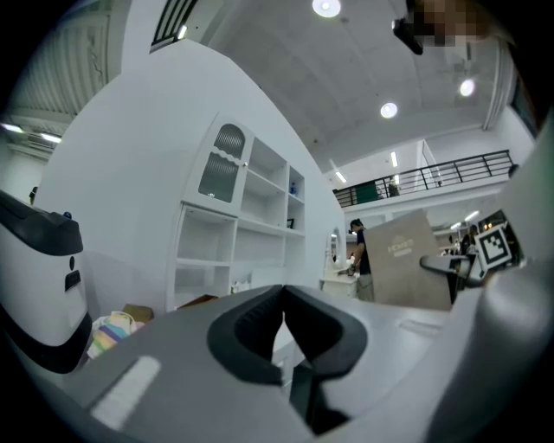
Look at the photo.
Given point (276, 165) and point (339, 225), return the one closer to the camera.
Answer:
Point (276, 165).
Does point (383, 185) appear deeper in the image than point (174, 170)?
Answer:
Yes.
How far away does point (347, 150) sit from the point where this was shot in m?
Answer:
Approximately 4.79 metres.
